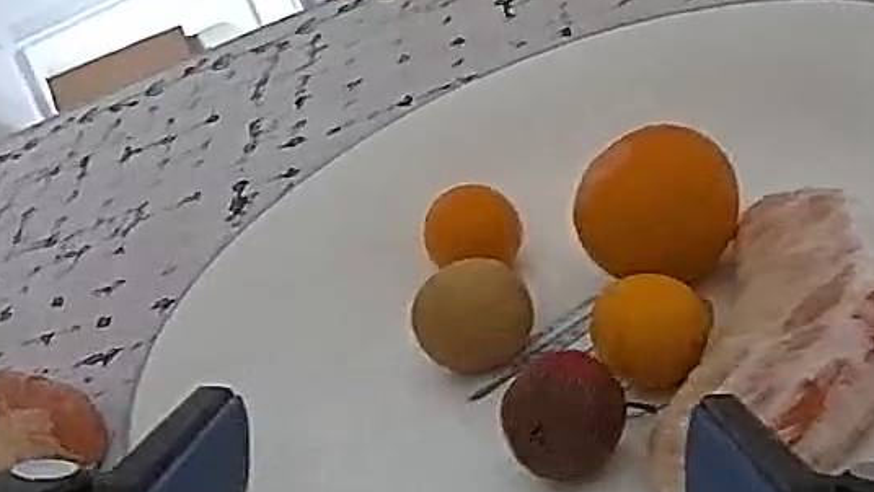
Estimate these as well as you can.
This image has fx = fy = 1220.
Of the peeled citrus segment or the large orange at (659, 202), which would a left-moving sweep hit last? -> the large orange
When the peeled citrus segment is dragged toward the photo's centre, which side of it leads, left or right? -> left
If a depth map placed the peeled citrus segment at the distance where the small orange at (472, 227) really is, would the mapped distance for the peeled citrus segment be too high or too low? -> too high
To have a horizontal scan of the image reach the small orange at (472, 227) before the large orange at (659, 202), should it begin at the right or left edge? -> left
